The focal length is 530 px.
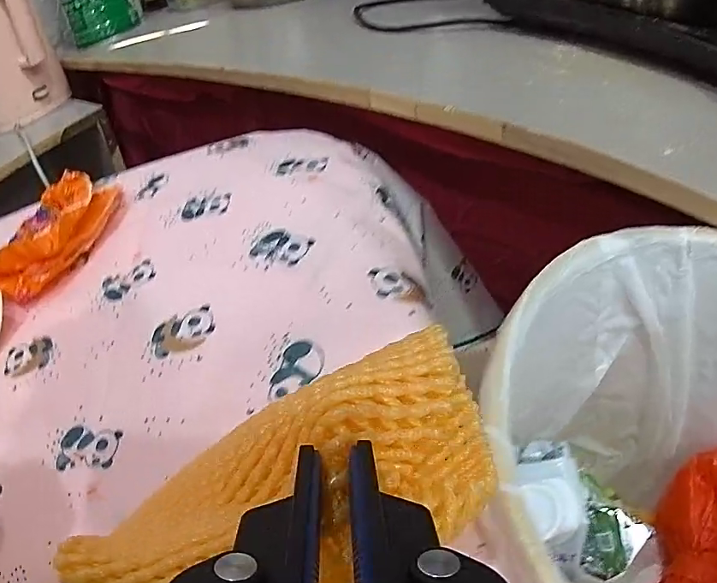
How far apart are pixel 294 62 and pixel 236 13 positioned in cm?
33.5

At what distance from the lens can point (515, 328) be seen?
21.6 cm

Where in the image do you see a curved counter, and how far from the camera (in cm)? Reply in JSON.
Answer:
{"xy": [504, 100], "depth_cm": 35.7}

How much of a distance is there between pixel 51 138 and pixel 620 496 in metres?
0.786

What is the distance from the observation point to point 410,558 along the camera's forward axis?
7.9 cm

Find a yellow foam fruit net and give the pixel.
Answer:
[333,425]

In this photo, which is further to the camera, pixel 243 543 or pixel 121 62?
pixel 121 62

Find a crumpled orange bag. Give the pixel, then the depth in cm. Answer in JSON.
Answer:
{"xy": [50, 237], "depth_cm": 29.8}

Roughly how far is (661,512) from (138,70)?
73.0 centimetres

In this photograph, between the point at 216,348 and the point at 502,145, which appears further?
the point at 502,145

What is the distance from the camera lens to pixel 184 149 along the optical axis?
0.775m

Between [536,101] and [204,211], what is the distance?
24.7 cm

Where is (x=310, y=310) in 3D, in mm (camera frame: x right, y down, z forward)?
(-23, 9, 255)

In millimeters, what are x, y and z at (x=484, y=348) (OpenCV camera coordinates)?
(131, 58, 538)

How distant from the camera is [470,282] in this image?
1.735 feet

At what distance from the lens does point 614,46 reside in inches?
17.94

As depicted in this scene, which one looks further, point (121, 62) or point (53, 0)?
point (53, 0)

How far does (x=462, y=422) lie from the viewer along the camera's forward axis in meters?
0.134

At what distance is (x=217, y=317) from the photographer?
0.266 m

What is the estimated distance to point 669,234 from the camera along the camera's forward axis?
0.256 m
